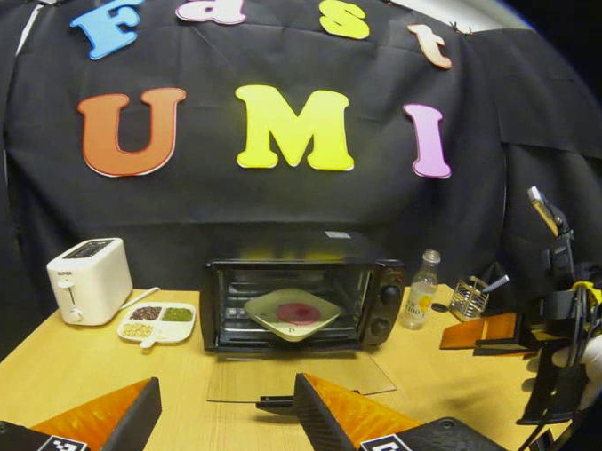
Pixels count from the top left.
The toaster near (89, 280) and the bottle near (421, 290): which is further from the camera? The bottle
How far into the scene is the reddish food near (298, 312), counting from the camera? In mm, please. 455 mm
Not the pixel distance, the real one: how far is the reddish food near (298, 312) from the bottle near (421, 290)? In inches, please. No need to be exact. 10 in
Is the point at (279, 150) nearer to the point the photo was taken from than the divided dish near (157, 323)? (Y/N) N
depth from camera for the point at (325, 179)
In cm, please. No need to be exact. 77 cm
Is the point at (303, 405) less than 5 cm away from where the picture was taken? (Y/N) N
